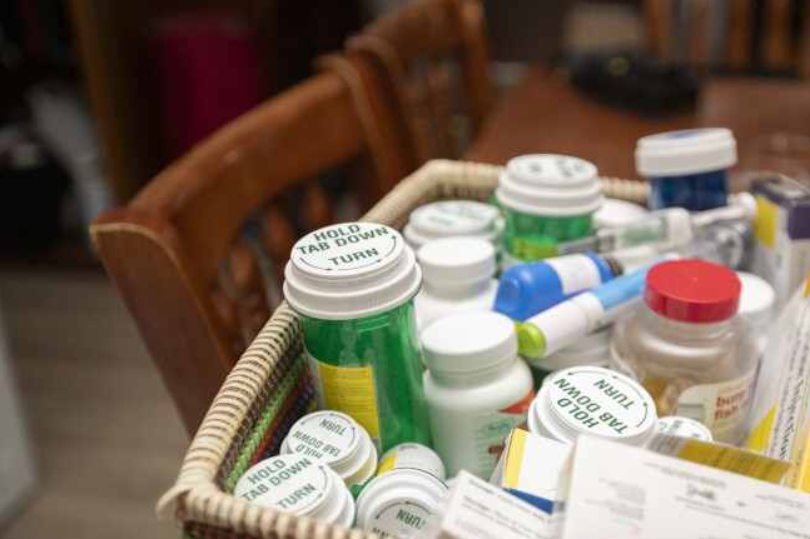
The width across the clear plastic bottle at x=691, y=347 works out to 2.2 in.
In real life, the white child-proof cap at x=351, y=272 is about 1.9 in long.
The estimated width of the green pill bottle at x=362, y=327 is 1.7 in.
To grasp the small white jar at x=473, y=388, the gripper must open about 1.7 in.
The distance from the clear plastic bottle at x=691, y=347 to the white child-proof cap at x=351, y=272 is 5.7 in.
